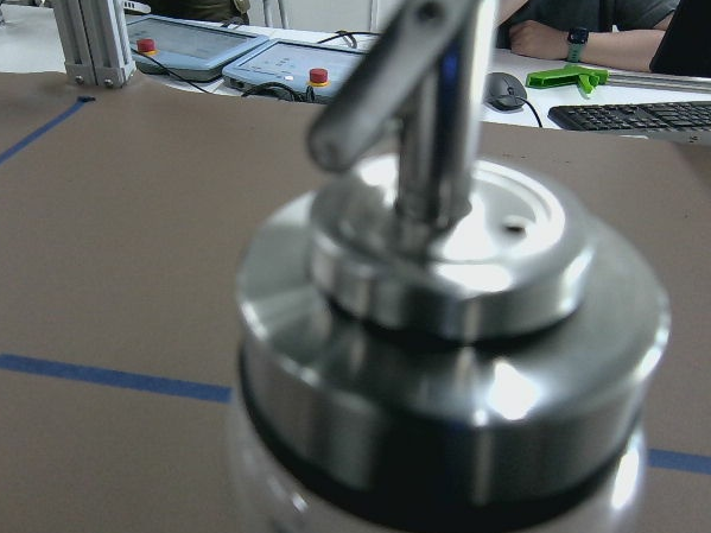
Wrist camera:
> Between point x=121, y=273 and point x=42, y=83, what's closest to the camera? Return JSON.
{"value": "point x=121, y=273"}
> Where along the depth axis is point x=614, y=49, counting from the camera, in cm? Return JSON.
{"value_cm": 107.9}
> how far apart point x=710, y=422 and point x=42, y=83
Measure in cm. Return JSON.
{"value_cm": 67.4}
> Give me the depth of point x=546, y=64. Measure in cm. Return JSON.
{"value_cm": 110.0}
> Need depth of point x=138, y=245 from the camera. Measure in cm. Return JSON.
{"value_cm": 37.6}
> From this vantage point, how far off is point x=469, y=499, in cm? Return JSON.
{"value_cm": 12.1}
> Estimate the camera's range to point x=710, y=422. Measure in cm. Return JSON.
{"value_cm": 28.4}
